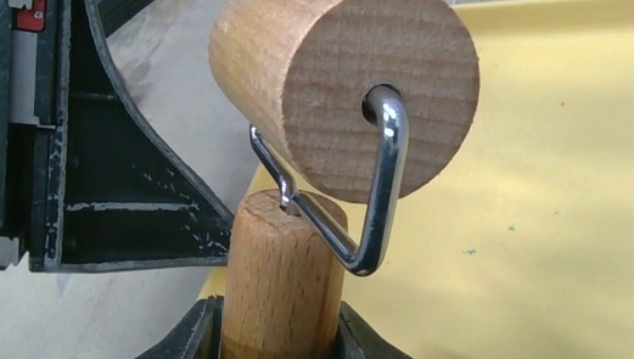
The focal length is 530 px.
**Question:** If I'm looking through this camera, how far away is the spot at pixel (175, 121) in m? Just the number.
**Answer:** 0.318

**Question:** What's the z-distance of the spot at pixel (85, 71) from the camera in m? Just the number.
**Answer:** 0.177

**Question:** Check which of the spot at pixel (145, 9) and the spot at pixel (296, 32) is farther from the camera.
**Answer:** spot at pixel (145, 9)

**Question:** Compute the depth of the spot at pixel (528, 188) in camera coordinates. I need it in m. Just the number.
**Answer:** 0.174

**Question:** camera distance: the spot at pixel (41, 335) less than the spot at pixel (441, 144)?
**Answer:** No.

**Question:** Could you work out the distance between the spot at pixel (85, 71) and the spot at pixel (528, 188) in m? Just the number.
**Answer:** 0.152

